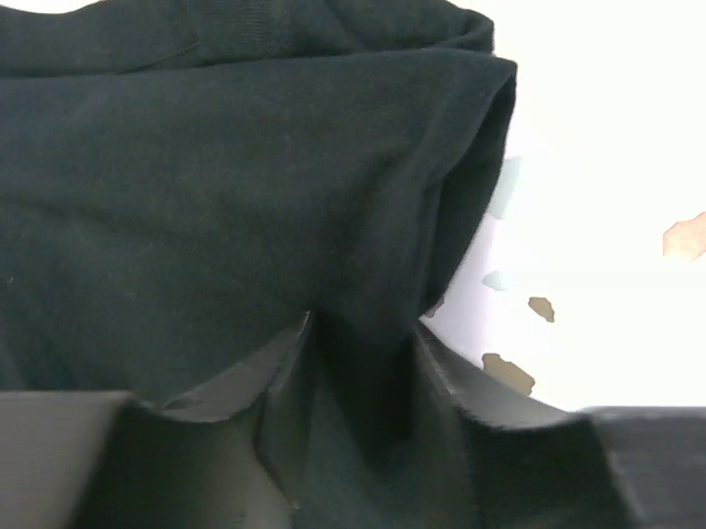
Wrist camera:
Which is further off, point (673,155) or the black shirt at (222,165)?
black shirt at (222,165)
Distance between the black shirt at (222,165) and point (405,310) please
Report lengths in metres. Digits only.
0.075
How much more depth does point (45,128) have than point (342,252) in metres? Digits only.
0.027
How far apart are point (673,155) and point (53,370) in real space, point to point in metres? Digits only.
0.245
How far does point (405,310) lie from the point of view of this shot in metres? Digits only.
0.131
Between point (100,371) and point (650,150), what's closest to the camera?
point (650,150)
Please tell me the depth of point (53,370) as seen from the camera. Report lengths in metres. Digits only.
0.193
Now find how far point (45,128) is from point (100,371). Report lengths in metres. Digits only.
0.099
